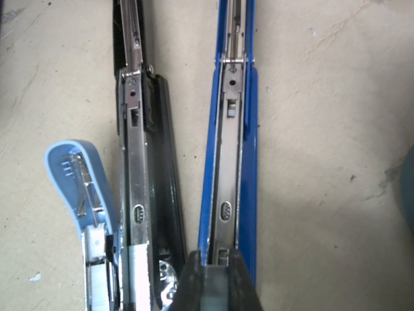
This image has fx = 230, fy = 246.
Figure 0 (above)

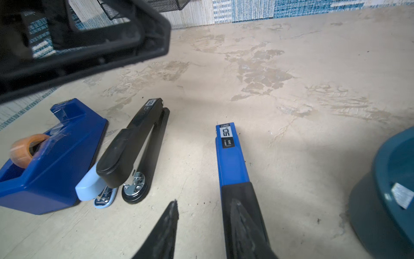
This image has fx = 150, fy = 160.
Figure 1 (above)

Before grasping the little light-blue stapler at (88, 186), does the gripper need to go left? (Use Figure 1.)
Yes.
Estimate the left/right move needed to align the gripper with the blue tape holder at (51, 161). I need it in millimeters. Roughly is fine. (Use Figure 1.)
The side offset from the fingertips to the blue tape holder at (51, 161) works out to 186 mm to the left.
